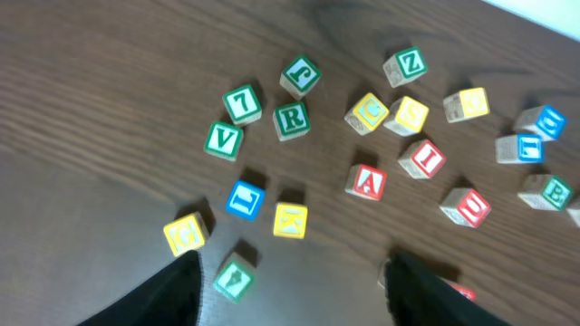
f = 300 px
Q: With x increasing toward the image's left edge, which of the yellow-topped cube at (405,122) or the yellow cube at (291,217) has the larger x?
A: The yellow cube
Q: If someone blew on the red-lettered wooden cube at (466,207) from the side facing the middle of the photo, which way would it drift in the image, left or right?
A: Right
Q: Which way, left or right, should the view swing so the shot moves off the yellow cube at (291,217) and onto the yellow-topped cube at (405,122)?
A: Right
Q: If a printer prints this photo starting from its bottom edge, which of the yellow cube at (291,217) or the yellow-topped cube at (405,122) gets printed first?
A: The yellow cube
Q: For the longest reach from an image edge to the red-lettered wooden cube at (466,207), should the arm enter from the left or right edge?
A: Left
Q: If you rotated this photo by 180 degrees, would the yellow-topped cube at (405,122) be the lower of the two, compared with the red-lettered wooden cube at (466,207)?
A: Yes
